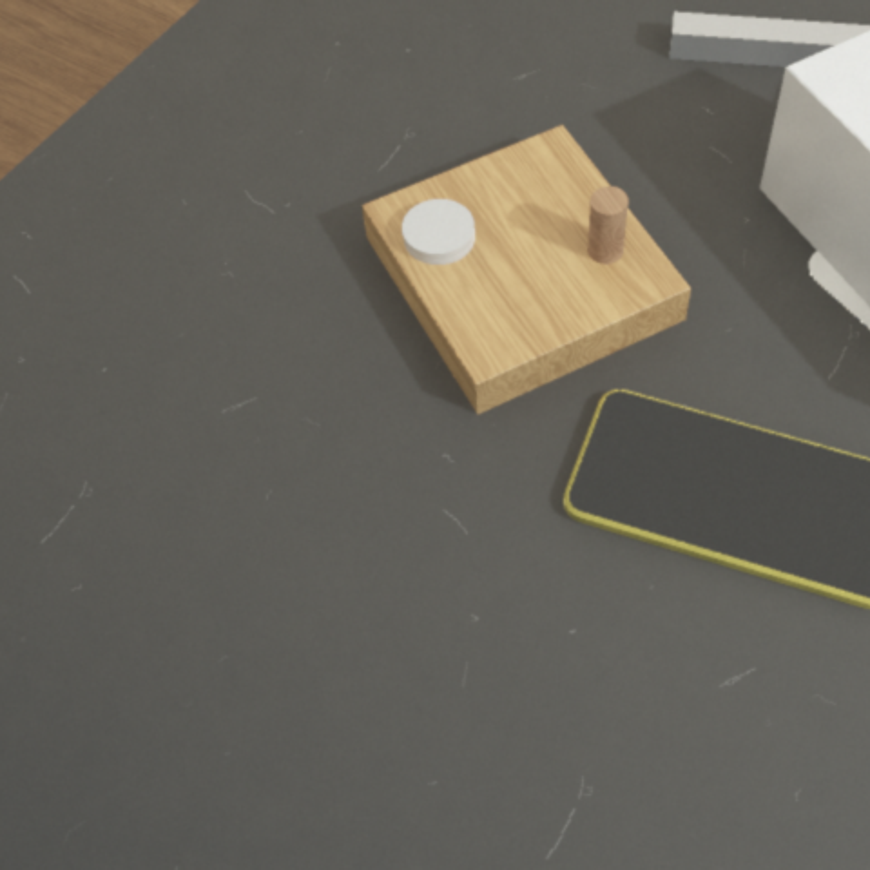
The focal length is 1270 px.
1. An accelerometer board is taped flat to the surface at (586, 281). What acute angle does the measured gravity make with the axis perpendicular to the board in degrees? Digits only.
0
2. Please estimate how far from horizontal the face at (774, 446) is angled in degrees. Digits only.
0
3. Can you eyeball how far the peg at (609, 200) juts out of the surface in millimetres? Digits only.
38
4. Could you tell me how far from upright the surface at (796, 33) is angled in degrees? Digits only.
88
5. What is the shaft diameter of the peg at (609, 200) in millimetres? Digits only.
19
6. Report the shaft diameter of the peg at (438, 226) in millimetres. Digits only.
38
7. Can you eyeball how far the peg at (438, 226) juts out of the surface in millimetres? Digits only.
9
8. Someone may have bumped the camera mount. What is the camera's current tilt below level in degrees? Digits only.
58
